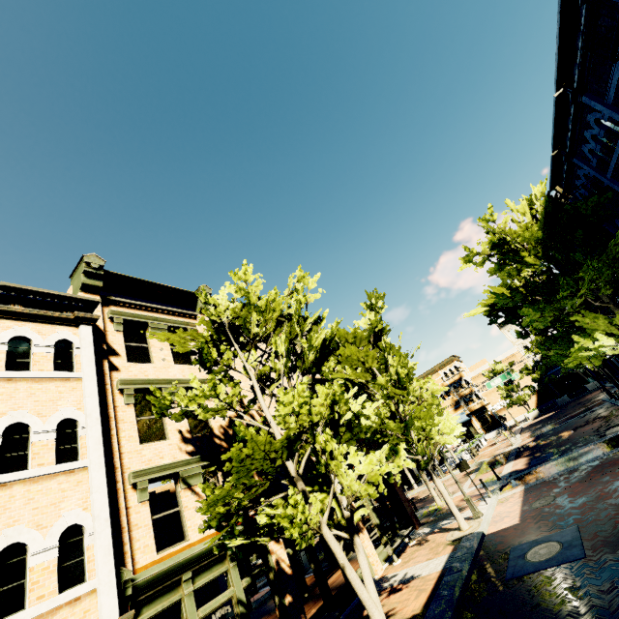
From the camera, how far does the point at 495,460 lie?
25516 mm

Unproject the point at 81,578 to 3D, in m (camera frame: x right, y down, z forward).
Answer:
(-4.84, 5.72, 6.57)

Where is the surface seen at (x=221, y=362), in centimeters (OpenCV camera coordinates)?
(-275, 166, 972)

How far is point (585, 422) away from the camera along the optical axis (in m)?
22.1

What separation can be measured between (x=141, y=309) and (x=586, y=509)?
1737cm

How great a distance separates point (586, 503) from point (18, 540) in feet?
50.5

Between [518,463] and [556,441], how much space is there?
324 cm

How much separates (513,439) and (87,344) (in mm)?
36525

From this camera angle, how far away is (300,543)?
6.98 metres

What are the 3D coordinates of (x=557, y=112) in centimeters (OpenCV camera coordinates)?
(1021, -810, 1274)

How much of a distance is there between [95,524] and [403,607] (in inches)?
356

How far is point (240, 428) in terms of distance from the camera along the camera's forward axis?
9289 millimetres

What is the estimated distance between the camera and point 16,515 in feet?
20.9

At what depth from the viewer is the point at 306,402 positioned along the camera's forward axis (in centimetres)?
713

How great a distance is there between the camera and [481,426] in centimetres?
4684

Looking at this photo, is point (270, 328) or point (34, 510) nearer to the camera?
point (34, 510)

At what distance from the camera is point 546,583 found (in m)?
7.23

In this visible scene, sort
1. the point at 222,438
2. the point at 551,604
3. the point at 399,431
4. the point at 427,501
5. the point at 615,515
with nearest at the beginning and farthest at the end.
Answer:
the point at 551,604
the point at 615,515
the point at 222,438
the point at 399,431
the point at 427,501

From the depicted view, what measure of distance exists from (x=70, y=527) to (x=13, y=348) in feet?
15.9

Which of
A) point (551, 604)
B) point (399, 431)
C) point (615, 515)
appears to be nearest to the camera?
point (551, 604)

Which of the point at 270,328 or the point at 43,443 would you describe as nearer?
the point at 43,443

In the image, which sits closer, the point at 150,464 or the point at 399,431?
the point at 150,464

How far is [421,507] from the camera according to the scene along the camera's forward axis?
23.0m
